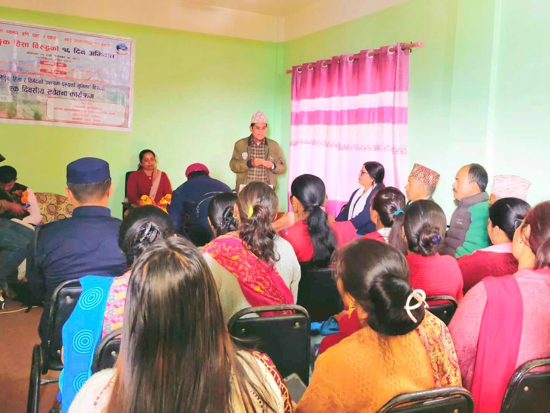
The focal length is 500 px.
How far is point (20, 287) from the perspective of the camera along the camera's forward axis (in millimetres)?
4352

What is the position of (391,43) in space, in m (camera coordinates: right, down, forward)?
(1.03, -1.45, 4.34)

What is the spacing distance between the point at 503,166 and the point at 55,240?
2.79 m

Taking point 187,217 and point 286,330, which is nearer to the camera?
point 286,330

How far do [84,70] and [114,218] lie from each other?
365 cm

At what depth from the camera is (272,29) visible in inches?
246

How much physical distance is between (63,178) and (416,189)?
12.4 ft

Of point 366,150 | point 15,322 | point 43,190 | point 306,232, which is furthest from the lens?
point 43,190

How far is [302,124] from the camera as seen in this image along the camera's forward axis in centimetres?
558

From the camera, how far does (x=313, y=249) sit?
9.09 feet

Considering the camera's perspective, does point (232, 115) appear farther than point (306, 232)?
Yes

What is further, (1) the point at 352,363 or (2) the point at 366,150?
(2) the point at 366,150

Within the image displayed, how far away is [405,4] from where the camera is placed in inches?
164

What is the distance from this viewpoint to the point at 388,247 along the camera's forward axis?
1348 mm

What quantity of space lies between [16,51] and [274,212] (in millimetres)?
4191

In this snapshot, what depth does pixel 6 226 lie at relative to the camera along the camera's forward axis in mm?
4182

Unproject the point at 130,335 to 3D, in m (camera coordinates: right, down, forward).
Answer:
(-0.25, 0.22, 0.87)

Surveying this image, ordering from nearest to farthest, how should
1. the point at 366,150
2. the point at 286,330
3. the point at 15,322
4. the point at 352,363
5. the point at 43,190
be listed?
the point at 352,363 < the point at 286,330 < the point at 15,322 < the point at 366,150 < the point at 43,190

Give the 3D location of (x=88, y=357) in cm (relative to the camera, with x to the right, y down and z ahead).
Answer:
(-59, 48, 163)

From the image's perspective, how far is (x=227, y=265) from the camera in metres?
1.95

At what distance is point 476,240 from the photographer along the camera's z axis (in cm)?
309

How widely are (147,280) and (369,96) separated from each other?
12.8 ft

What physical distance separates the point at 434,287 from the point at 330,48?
12.3 ft
